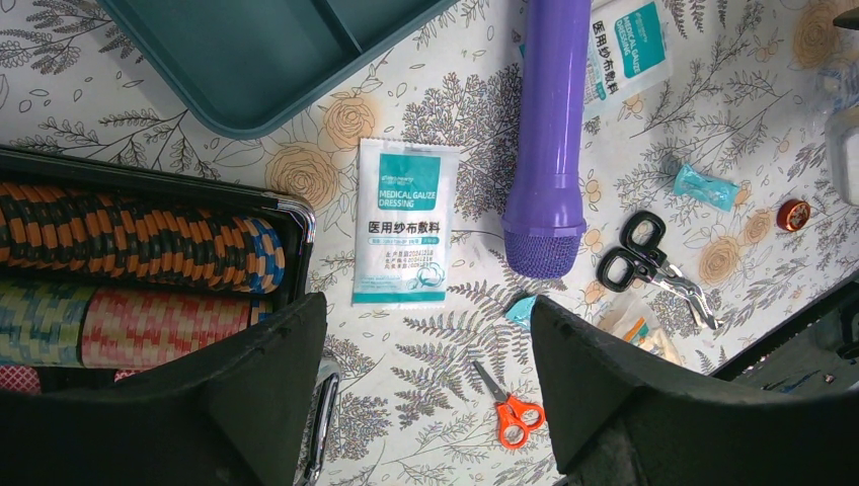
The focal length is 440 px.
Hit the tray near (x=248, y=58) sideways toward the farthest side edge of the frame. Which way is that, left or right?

Right

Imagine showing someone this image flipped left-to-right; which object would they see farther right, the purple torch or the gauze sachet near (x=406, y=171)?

The gauze sachet

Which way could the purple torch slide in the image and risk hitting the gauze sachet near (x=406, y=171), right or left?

Left

